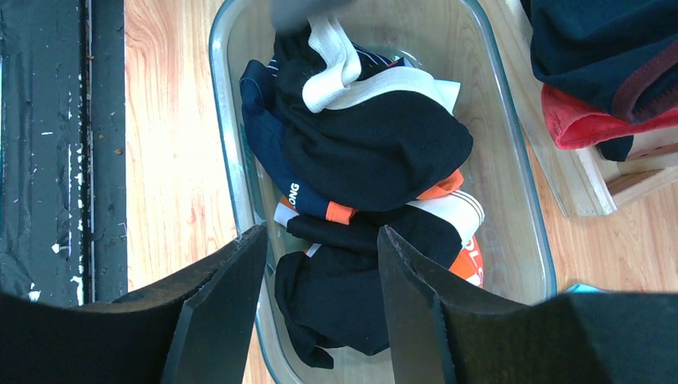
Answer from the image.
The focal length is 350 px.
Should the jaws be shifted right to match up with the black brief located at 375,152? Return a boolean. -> true
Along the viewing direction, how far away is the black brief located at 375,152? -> The camera is 25.6 centimeters from the black brief located at 375,152.
